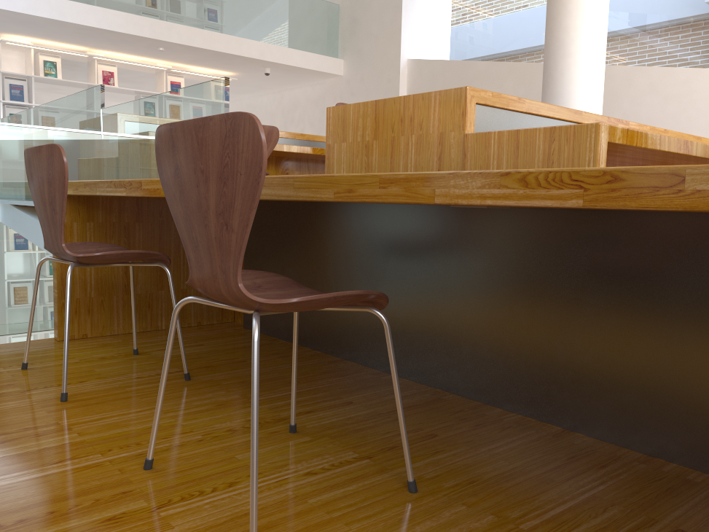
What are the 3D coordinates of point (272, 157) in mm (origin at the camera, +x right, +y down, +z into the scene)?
(-633, -838, 4980)

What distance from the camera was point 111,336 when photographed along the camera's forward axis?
8.50 ft

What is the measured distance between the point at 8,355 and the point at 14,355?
0.07ft

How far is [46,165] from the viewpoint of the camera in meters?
1.79

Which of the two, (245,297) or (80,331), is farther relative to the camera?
(80,331)

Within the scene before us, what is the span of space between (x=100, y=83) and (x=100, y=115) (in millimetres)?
4517

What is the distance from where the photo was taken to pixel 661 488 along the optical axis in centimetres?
130

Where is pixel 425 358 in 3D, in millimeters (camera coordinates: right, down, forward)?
(219, 286, 2001)

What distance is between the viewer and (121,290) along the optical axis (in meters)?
2.61

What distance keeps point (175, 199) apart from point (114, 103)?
12258 mm

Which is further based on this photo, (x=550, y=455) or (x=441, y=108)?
(x=441, y=108)

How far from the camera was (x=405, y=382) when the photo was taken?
6.67ft

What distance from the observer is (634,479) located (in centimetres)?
134

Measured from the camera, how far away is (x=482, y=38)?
765 centimetres

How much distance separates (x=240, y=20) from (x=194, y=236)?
7.62m

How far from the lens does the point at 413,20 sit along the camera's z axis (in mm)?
8264

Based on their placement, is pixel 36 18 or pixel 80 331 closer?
pixel 80 331

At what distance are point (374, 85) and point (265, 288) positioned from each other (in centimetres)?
762

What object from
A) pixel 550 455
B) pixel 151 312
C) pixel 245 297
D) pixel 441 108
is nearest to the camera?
pixel 245 297

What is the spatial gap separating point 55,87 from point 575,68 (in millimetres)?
9249

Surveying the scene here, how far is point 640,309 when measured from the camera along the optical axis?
1473 mm

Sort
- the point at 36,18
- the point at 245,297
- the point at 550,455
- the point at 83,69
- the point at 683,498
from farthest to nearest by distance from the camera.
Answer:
the point at 83,69
the point at 36,18
the point at 550,455
the point at 683,498
the point at 245,297

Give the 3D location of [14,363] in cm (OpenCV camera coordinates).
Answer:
(-112, 32, 214)
